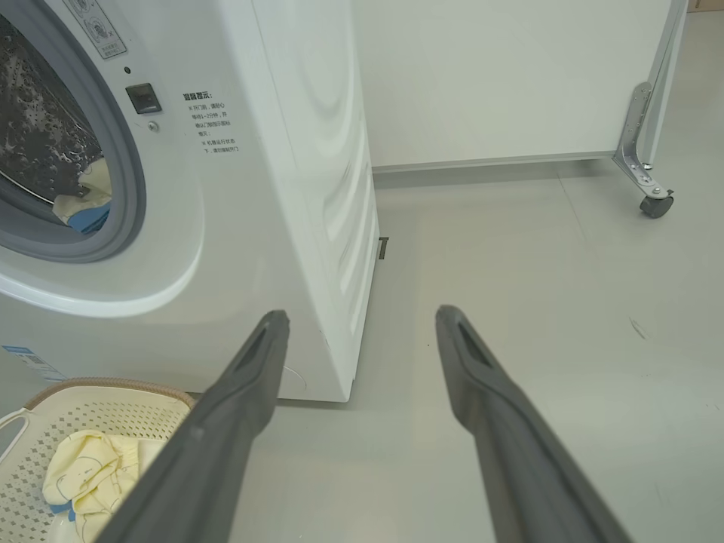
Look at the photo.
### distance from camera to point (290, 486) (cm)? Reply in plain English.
Maybe 49.8 centimetres.

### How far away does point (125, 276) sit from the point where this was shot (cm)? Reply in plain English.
43.3 centimetres, roughly.

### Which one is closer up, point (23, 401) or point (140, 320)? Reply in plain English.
Should be point (140, 320).

